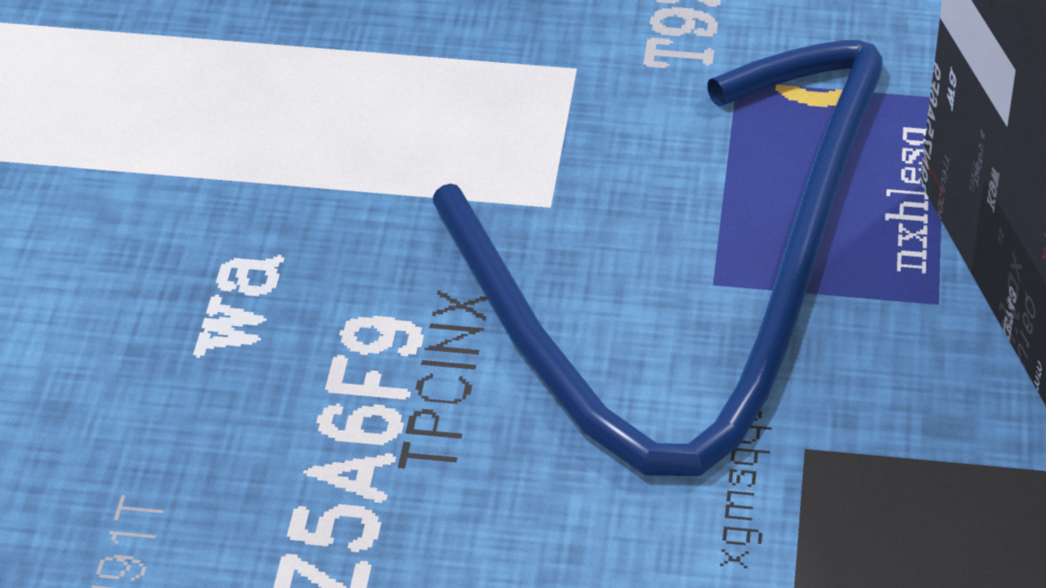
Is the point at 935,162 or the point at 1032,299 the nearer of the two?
the point at 1032,299

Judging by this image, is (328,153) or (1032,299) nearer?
(1032,299)

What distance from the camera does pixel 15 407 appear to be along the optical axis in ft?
1.765

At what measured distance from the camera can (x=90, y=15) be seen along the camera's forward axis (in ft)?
2.069

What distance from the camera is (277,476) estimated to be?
20.65 inches

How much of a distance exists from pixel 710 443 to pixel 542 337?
41 mm

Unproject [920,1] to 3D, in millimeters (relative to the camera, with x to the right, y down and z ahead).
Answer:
(87, -64, 636)

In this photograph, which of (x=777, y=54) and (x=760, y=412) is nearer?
(x=760, y=412)

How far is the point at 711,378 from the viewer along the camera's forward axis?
1.786 ft

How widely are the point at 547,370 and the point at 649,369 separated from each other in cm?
2.1

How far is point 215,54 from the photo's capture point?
620mm

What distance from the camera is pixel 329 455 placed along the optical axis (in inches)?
20.81

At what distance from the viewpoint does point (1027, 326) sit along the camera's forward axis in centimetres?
54.1

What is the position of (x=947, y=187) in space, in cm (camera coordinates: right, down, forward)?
(8.4, -2.1, 57.2)

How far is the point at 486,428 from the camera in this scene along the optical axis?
0.534 meters

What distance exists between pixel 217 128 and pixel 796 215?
0.122 m

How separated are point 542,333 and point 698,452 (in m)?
0.042

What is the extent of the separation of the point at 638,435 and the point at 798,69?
0.119m

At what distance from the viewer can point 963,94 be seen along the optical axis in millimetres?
554

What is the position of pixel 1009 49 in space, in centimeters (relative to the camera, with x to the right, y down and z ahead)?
(8.9, -4.5, 52.7)

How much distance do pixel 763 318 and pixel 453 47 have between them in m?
0.110
